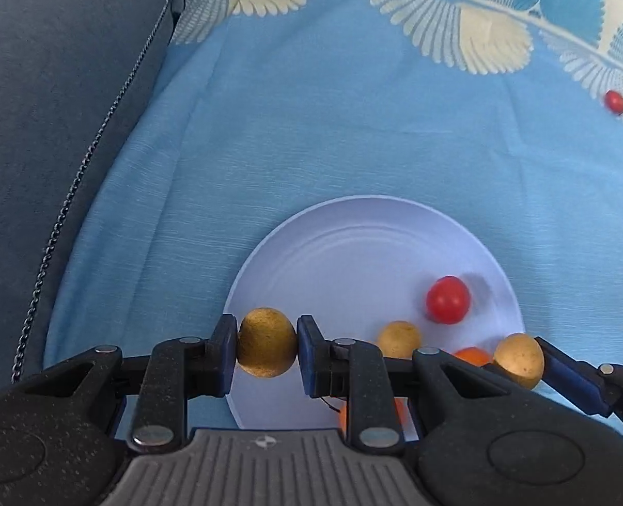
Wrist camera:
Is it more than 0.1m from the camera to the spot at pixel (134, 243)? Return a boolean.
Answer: true
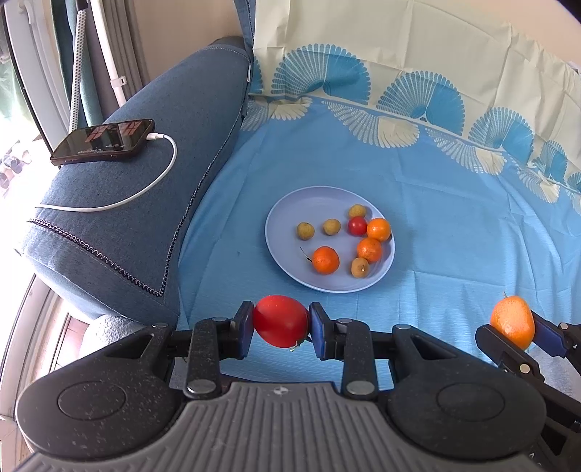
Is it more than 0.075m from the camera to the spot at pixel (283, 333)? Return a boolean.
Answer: true
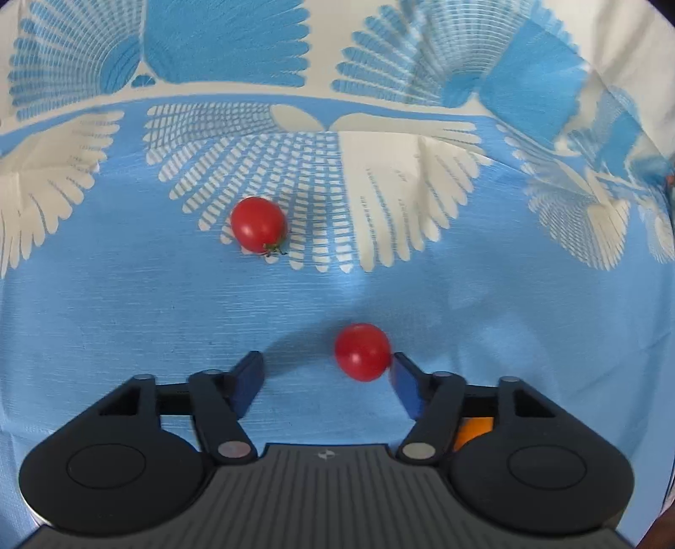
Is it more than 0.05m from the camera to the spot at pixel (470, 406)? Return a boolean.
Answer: true
